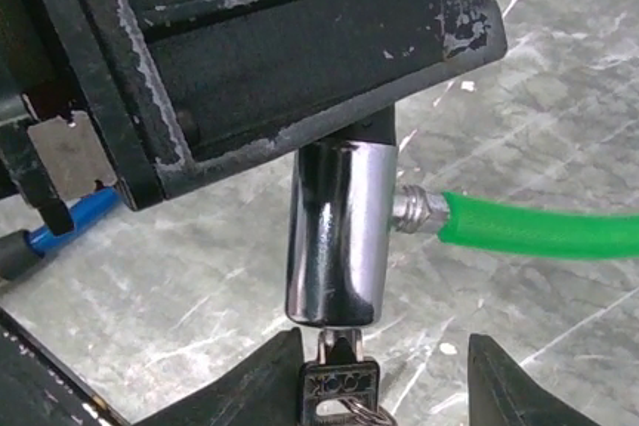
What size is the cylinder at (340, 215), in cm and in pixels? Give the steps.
Physical size ~ 3.8 cm
Opposite edges: (331, 327), (347, 141)
Size in the image = sqrt((347 - 331)**2 + (327 - 141)**2) = 187 px
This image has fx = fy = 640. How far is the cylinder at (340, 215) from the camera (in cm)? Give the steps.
Depth = focal length * physical size / size in the image = 640 * 3.8 / 187 = 13.0 cm
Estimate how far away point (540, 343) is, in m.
0.322
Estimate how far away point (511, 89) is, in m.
0.347
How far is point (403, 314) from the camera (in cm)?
33.3
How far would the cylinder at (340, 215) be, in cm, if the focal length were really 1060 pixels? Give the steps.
Depth = focal length * physical size / size in the image = 1060 * 3.8 / 187 = 21.5 cm
